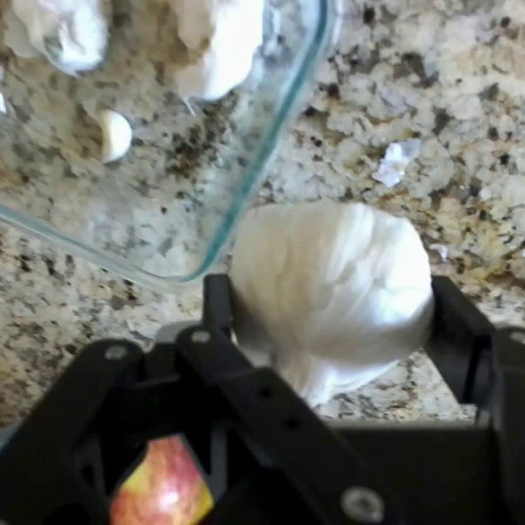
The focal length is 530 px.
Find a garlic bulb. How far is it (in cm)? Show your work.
Location: (329, 285)
Endpoints: (324, 200), (337, 395)
Apparent size = sqrt((337 - 324)^2 + (395 - 200)^2) = 195 px
True size: about 5.2 cm
Depth = focal length * true size / apparent size = 530 * 5.2 / 195 = 14.1 cm
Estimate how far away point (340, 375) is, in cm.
14.1
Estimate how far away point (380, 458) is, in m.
0.09
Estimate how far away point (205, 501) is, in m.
0.33
